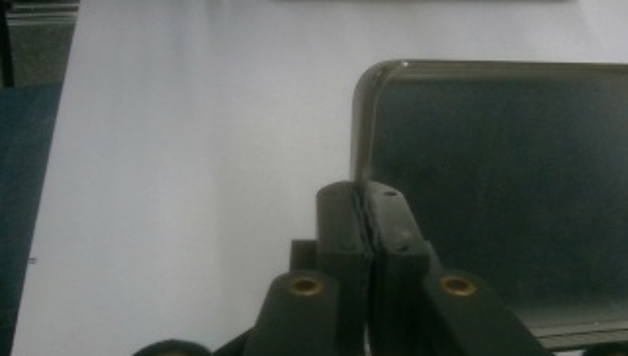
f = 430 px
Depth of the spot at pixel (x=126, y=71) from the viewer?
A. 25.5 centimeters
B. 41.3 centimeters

A

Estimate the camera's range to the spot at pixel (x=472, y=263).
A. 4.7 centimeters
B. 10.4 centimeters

B

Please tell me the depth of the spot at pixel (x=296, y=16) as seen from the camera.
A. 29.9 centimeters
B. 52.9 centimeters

A

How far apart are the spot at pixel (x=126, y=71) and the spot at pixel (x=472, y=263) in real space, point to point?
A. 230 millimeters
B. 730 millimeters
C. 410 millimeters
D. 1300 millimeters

A

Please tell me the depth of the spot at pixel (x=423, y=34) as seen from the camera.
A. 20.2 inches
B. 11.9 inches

B

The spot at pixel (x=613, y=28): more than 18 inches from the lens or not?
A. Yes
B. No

B

